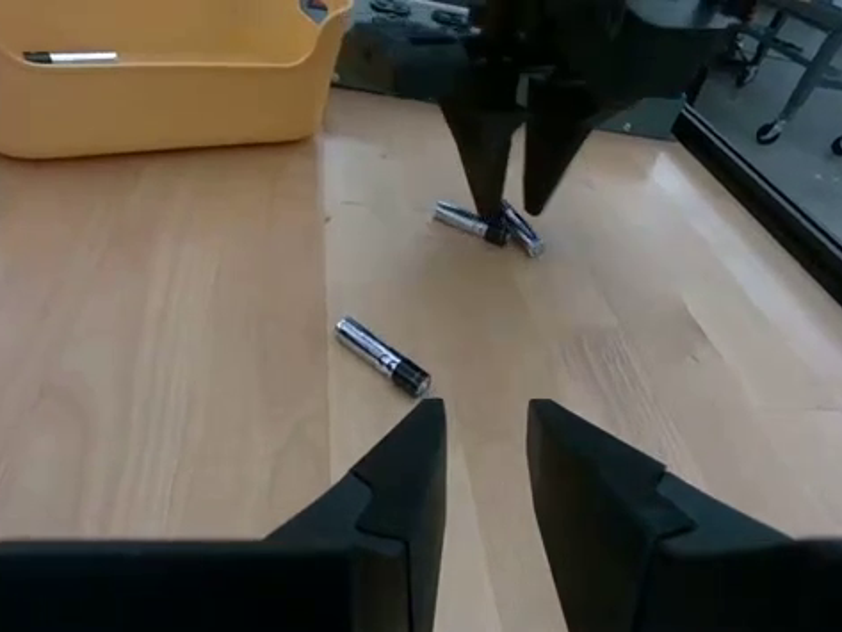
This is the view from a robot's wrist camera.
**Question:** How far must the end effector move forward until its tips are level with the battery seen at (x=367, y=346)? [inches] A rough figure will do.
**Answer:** 4 inches

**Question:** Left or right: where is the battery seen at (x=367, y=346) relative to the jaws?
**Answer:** Left

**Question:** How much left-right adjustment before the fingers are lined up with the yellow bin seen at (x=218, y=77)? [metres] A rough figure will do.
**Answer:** Left 0.12 metres

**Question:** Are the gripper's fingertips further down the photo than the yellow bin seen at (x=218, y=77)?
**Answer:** Yes

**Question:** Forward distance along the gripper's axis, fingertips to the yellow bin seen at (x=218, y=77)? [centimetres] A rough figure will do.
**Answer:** 22 centimetres

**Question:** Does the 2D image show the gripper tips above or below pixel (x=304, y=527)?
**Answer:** Above

